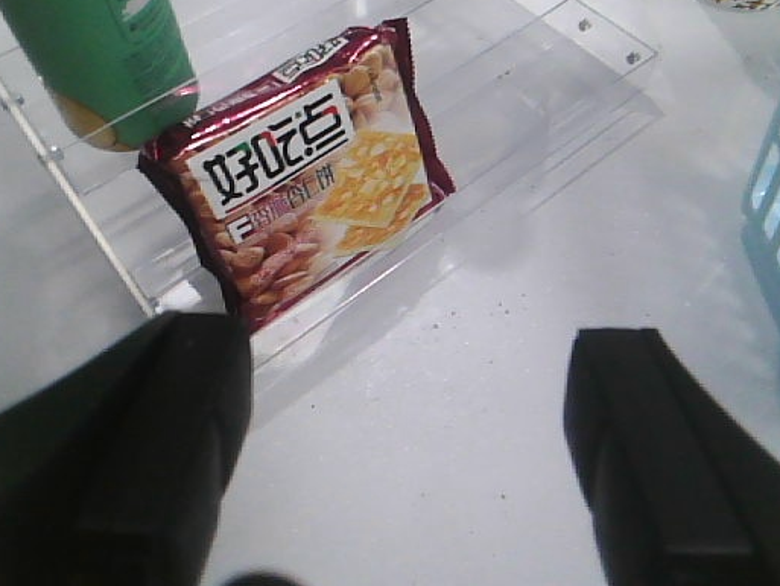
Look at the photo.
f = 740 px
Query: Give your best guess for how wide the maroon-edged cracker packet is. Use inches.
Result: Best guess: 5.4 inches.
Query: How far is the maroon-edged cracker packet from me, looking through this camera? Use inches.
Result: It's about 14.3 inches away.
